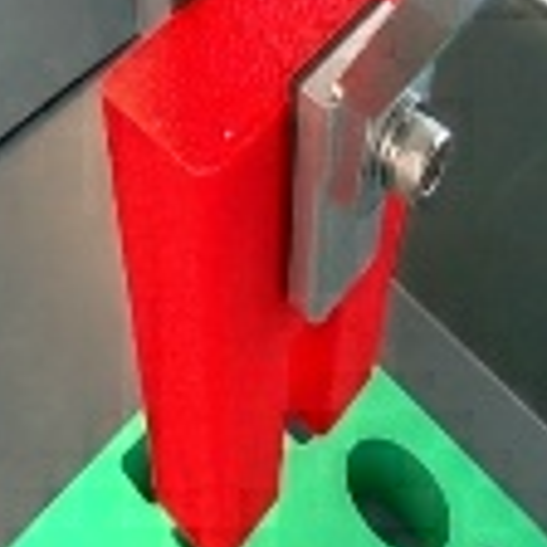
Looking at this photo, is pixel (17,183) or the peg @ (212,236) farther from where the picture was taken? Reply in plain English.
Farther: pixel (17,183)
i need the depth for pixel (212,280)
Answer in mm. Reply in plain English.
Maybe 123mm.
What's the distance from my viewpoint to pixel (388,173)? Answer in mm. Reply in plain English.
Looks like 117mm.
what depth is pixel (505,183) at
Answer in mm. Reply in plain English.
406mm.
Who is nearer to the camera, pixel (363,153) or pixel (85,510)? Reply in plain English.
Pixel (363,153) is nearer the lens.
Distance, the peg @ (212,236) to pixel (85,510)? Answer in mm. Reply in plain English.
approx 264mm
